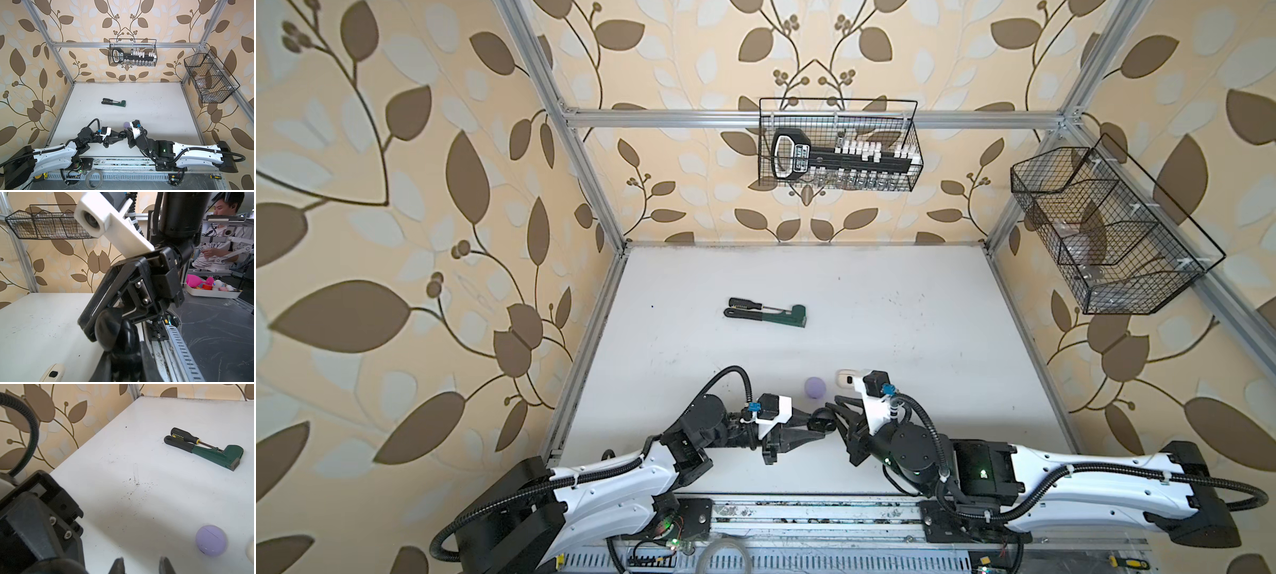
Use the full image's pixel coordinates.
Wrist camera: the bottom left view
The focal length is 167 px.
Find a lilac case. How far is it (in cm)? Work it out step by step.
Position in the image: (211, 540)
Edges: (201, 551), (222, 530)
Apparent size = √((222 - 201)² + (551 - 530)²) = 30 px
True size ≈ 5.4 cm
Distance = focal length · true size / apparent size = 167 · 5.4 / 30 = 30.1 cm
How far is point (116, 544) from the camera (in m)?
0.35
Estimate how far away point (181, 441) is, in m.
0.49
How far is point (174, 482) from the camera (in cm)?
41.5
